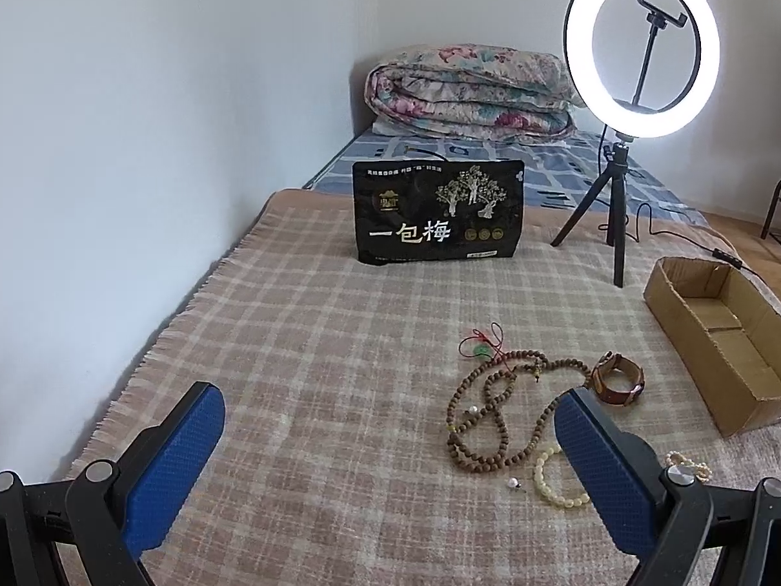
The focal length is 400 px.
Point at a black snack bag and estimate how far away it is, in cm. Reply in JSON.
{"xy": [440, 213], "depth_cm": 53.0}
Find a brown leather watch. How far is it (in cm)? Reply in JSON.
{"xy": [618, 381], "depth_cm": 35.1}
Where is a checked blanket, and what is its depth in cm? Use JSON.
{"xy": [321, 384], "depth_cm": 36.5}
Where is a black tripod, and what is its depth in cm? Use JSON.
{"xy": [618, 192], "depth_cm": 49.3}
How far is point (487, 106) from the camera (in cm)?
119.5
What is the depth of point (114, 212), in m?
0.348
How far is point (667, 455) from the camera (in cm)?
26.8
